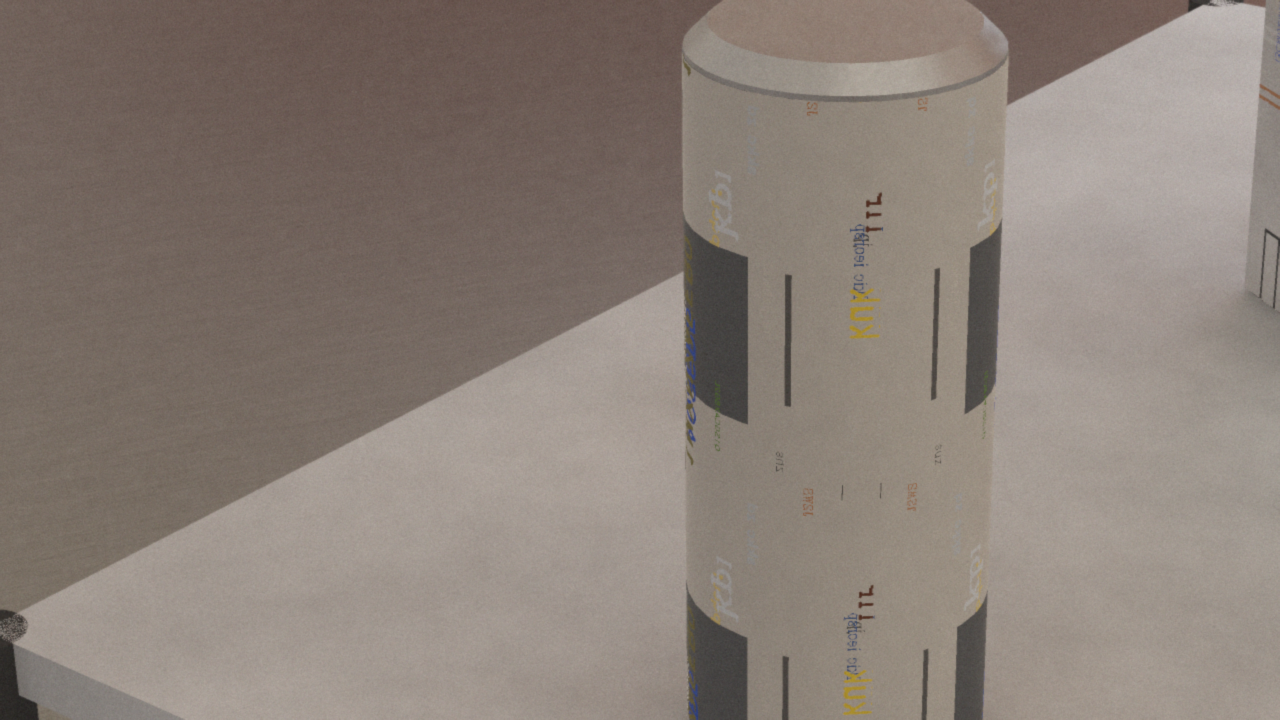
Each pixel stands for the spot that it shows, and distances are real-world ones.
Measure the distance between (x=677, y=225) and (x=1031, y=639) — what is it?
5.420 feet

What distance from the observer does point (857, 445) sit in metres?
0.484

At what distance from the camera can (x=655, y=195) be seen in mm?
2267

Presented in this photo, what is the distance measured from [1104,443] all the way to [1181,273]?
0.330 feet

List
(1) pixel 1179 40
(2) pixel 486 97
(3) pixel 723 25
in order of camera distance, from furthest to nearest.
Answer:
1. (2) pixel 486 97
2. (1) pixel 1179 40
3. (3) pixel 723 25

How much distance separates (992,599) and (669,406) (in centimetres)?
11.0

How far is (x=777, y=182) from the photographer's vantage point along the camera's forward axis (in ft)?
1.535

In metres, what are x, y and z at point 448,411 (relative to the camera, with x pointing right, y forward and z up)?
(-0.043, 0.663, -0.012)

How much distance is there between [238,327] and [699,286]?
1.584 metres

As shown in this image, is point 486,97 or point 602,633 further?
point 486,97

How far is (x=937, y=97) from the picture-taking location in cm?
46.3

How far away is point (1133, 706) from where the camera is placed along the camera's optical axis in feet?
1.780

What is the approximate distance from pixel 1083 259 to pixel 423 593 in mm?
228

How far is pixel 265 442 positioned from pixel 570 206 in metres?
0.446

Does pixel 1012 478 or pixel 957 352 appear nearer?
pixel 957 352

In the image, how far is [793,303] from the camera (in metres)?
0.475

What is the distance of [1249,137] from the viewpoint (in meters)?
0.818

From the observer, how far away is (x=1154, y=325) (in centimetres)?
70.1

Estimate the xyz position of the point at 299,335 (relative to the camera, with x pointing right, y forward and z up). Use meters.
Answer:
(-0.233, 2.033, 0.017)

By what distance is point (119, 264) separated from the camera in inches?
84.83

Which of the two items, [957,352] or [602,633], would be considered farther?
[602,633]

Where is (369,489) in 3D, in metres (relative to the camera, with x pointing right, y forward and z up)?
(-0.057, 0.628, -0.027)

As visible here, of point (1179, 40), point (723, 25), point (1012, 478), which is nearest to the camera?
point (723, 25)
